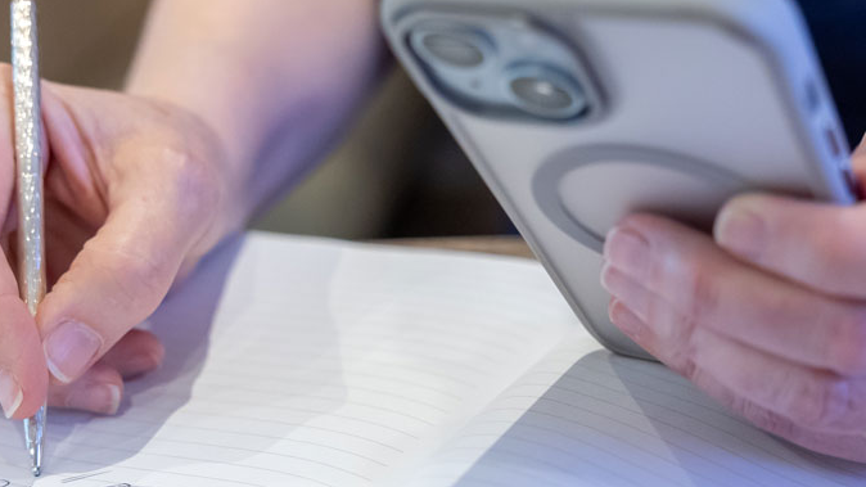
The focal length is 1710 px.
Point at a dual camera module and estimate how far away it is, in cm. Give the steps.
Position in the image: (504, 67)
Edges: (409, 36), (598, 98)
Span in the image = sqrt((598 - 409)^2 + (98 - 36)^2) = 199 px
Real span: about 3.4 cm
Depth = focal length * real span / span in the image = 1710 * 3.4 / 199 = 29.2 cm
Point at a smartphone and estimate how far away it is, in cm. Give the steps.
Position in the image: (616, 93)
Edges: (384, 31), (847, 154)
Span in the image = sqrt((847 - 384)^2 + (154 - 31)^2) = 479 px
Real span: about 8.1 cm
Depth = focal length * real span / span in the image = 1710 * 8.1 / 479 = 28.9 cm
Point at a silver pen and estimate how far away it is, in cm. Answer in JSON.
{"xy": [28, 179], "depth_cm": 39.3}
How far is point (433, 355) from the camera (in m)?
0.402
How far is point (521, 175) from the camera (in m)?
0.331
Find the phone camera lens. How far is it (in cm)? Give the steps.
Position in the image: (547, 91)
Edges: (508, 76), (587, 107)
Span in the image = sqrt((587 - 508)^2 + (107 - 76)^2) = 85 px
Real span: about 1.5 cm
Depth = focal length * real span / span in the image = 1710 * 1.5 / 85 = 30.2 cm
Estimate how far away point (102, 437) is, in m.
0.379
